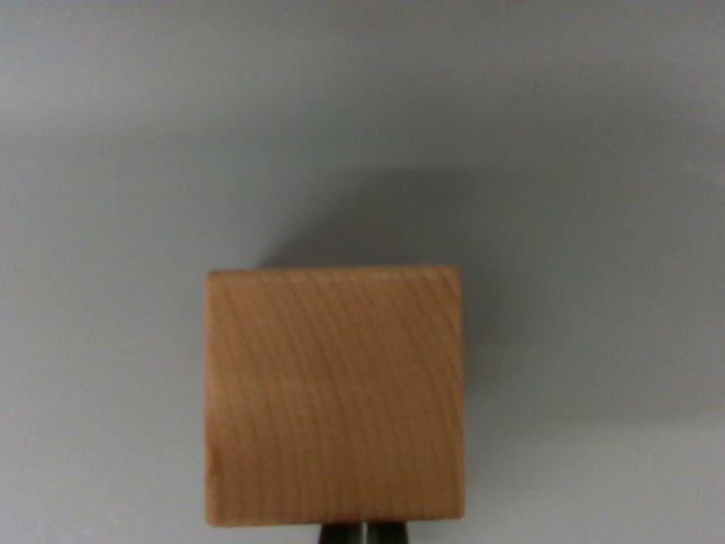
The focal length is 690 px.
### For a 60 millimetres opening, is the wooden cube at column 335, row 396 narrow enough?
Yes.

